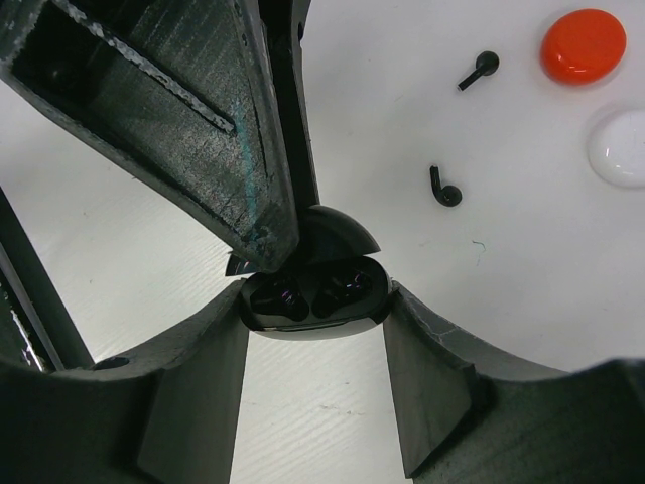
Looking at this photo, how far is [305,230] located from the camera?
0.115 metres

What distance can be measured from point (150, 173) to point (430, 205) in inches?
8.72

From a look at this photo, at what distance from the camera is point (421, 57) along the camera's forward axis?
11.52 inches

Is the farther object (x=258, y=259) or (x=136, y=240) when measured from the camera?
(x=136, y=240)

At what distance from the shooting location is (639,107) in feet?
0.860

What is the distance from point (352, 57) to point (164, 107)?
9.45 inches

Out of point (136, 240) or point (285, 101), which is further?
point (136, 240)

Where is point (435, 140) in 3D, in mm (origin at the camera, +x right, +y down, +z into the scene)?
(83, -75, 286)

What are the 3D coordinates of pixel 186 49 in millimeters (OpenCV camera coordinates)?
(-33, -47, 96)

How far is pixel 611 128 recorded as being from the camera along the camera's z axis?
0.827ft

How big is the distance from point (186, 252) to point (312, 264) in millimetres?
227

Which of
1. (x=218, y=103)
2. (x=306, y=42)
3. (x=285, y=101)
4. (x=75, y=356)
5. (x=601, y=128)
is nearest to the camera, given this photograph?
(x=218, y=103)

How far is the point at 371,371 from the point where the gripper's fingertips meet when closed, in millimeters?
158

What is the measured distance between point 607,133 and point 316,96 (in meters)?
0.201

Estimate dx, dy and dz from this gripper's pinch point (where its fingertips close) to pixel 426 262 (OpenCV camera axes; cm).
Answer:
(7.6, -0.3, 13.2)

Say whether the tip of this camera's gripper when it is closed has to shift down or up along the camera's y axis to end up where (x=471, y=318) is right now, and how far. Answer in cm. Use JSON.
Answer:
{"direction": "down", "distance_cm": 3.5}

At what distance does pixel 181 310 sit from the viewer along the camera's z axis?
315 millimetres

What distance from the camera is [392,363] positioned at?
0.426 ft

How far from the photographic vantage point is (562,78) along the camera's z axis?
26.5 centimetres

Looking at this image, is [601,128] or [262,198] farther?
[601,128]

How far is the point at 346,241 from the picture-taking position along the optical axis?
0.375 feet

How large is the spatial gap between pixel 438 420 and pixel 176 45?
0.105 meters

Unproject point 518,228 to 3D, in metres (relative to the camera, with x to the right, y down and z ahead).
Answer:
(0.136, -0.010, 0.271)

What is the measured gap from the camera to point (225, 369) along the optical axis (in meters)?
0.105

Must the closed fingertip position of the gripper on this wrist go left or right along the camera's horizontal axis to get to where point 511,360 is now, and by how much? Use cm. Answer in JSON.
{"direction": "right", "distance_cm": 3.9}

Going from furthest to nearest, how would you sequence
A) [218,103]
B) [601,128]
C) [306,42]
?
[306,42] > [601,128] > [218,103]

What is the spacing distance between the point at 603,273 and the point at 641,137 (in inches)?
3.52
